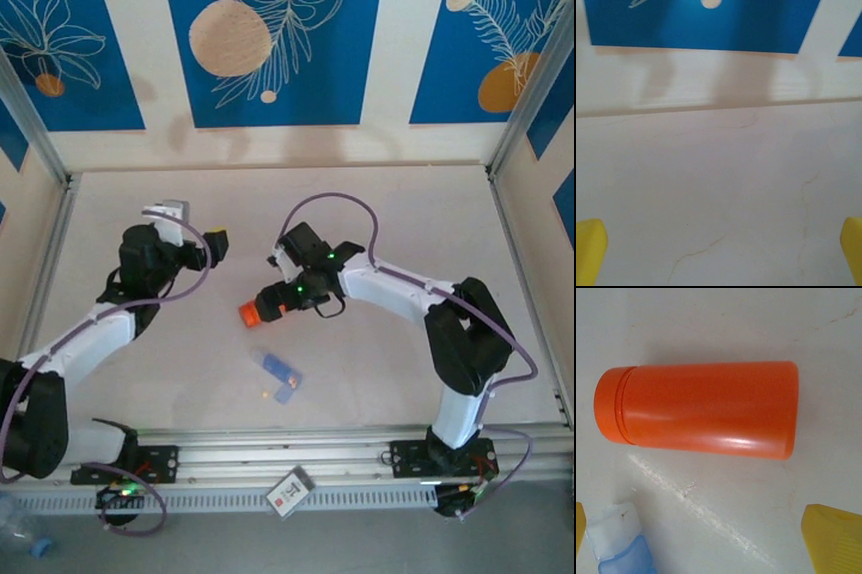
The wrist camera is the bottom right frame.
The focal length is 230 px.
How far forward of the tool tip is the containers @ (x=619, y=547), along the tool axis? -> 4.1 cm
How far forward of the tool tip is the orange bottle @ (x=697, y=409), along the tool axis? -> 3.7 cm
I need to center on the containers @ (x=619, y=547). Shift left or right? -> left
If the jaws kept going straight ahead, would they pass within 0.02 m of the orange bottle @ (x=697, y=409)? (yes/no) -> no
